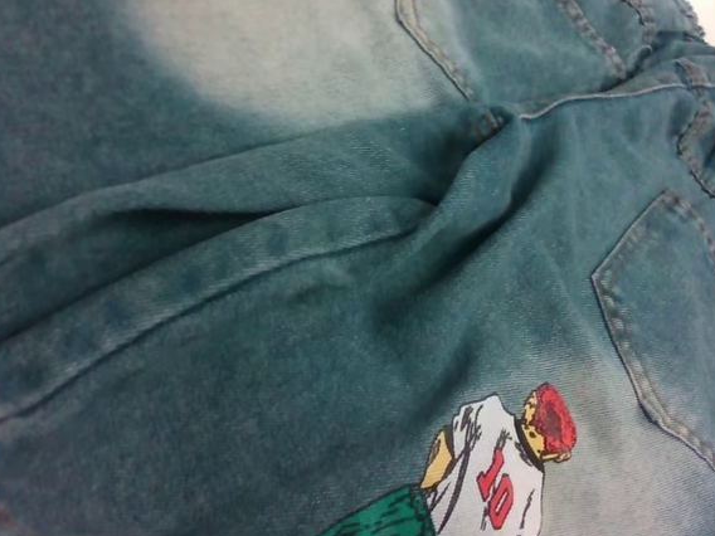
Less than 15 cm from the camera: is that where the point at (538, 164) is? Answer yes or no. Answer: no
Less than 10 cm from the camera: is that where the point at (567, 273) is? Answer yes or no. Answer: no
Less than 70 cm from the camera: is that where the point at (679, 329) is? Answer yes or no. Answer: yes
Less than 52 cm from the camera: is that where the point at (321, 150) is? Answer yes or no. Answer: yes
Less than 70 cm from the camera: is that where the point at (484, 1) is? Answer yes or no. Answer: yes
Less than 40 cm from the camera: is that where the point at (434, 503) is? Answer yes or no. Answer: yes
